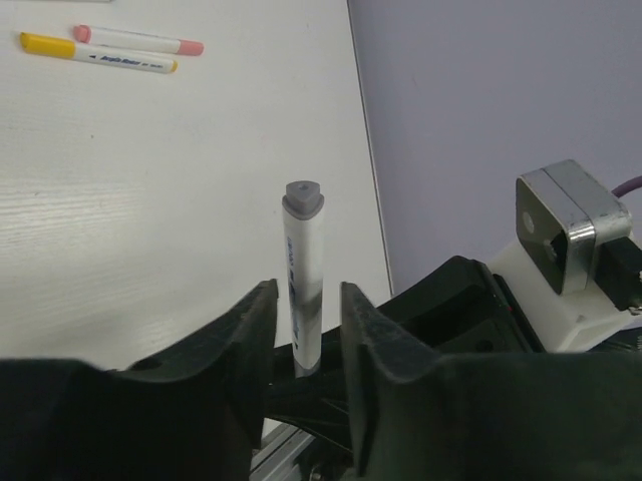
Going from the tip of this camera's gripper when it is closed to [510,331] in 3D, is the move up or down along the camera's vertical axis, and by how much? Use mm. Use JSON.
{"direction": "down", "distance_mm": 19}

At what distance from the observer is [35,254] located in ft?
0.853

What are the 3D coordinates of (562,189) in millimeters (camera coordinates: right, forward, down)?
(92, 151, -22)

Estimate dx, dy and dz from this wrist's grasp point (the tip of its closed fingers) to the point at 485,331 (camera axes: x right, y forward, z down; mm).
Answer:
(72, 12, 19)

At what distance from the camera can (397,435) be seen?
0.048 m

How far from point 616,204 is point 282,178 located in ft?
1.269

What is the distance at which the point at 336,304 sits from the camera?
569mm

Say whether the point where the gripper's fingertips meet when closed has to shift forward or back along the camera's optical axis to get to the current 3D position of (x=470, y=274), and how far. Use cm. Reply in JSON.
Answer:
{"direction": "forward", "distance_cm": 3.2}

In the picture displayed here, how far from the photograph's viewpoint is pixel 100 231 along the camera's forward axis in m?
0.297

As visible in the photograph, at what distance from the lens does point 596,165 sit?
0.586m

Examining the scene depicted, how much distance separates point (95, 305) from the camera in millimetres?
290

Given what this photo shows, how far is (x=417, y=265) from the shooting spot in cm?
75.9

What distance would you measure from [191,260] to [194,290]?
0.092 ft

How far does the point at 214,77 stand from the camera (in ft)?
1.335

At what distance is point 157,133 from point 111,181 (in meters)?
0.065

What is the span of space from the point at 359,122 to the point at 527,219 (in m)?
0.557

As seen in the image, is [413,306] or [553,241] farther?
[413,306]

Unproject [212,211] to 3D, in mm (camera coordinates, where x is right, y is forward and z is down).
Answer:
(-111, 391, -34)

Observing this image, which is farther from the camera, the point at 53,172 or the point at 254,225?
the point at 254,225

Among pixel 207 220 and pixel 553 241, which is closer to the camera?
pixel 553 241

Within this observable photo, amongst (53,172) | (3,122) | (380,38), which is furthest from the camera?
(380,38)

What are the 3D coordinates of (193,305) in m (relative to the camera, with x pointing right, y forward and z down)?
(-0.121, 0.362, 0.055)

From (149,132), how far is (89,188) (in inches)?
3.02

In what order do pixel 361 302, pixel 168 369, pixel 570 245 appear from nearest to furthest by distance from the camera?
pixel 168 369 → pixel 361 302 → pixel 570 245

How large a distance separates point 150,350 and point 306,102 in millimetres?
385

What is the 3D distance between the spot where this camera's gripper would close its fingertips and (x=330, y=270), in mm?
416

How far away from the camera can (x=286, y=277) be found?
0.480 metres
